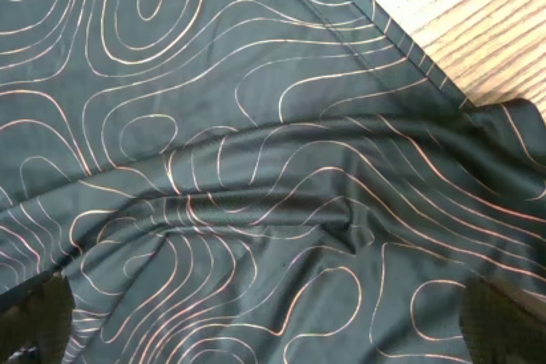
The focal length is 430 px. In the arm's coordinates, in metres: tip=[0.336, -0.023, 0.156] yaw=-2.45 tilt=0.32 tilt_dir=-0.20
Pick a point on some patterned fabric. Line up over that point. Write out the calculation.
Patterned fabric: at (156, 118)
Where the gripper would land: (324, 148)
Gap right in the picture ≈ -0.106 m
Gap up in the picture ≈ 0.013 m
Picture right, in the arm's axes = (cos(yaw), sin(yaw)) = (cos(-2.45), sin(-2.45)) = (-0.770, -0.638)
Picture up, in the arm's axes = (-sin(yaw), cos(yaw)) = (0.638, -0.770)
Move = gap right × picture right + gap up × picture up = -0.106 × (-0.770, -0.638) + 0.013 × (0.638, -0.770) = (0.090, 0.058) m
Goal = tip + move = (0.336, -0.023) + (0.090, 0.058) = (0.426, 0.035) m
Length of the move = √(0.090² + 0.058²) = 0.107 m
Lined up already (within 0.02 m)? 0.107 ≥ 0.02, so no
